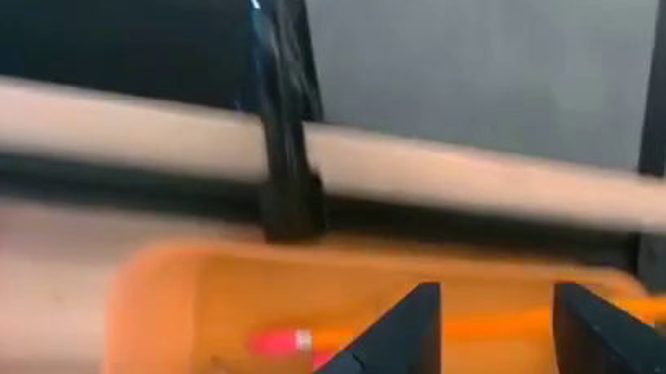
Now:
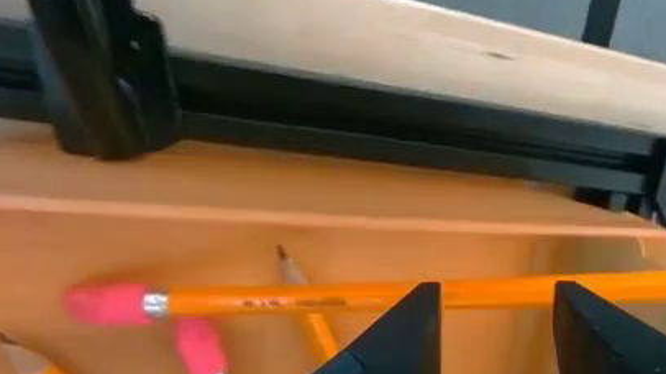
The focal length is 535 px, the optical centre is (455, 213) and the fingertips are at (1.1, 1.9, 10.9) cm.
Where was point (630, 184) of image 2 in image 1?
[618, 258]
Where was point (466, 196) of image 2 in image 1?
[499, 262]
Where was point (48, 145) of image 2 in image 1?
[257, 239]
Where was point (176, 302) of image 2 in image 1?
[317, 337]
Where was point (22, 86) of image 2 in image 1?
[250, 206]
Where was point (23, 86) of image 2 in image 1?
[250, 206]
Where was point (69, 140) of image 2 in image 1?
[270, 232]
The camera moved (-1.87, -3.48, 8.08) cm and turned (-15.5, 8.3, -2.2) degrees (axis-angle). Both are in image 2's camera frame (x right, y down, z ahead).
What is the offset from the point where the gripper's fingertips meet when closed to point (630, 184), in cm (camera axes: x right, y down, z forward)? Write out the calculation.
In image 1: (618, 258)
Lens distortion: small
With the camera's turn undone = (618, 258) rotated by (15.5, -8.3, 2.2) degrees = (538, 117)
Parallax in x = 538 - 630 = -92 px
Pixels from centre = 538 - 455 = 83 px
Depth = (focal length * move right - pixels from centre * move ahead) / parallax = (535 * (-1.87) - 83 * 8.08) / (-92) = (-1000.45 - 670.64) / (-92) = -1671.09 / (-92) = 18.2 cm
Right of the camera = (x - centre x) * depth / focal length = (630 - 455) * 18.2 / 535 = 6.0 cm
Down from the camera = (y - centre y) * depth / focal length = (184 - 213) * 18.2 / 535 = -1.0 cm
From the fingertips = (right, down, depth) - fingertips = (6.0, -1.0, 18.2) - (1.1, 1.9, 10.9) = (4.9, -2.9, 7.3) cm
Between the fingers? no
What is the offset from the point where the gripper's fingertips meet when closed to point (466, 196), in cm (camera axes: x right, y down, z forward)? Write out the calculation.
In image 1: (499, 262)
Lens distortion: small
With the camera's turn undone = (499, 262) rotated by (15.5, -8.3, 2.2) degrees = (422, 116)
Parallax in y = 116 - 196 = -80 px
Pixels from centre = 116 - 213 = -97 px
Depth = (focal length * move down - pixels from centre * move ahead) / parallax = (535 * (-3.48) - (-97) * 8.08) / (-80) = (-1861.8 - (-783.76)) / (-80) = -1078.04 / (-80) = 13.5 cm
Right of the camera = (x - centre x) * depth / focal length = (466 - 455) * 13.5 / 535 = 0.3 cm
Down from the camera = (y - centre y) * depth / focal length = (196 - 213) * 13.5 / 535 = -0.4 cm
From the fingertips = (right, down, depth) - fingertips = (0.3, -0.4, 13.5) - (1.1, 1.9, 10.9) = (-0.8, -2.3, 2.6) cm
Between the fingers? no
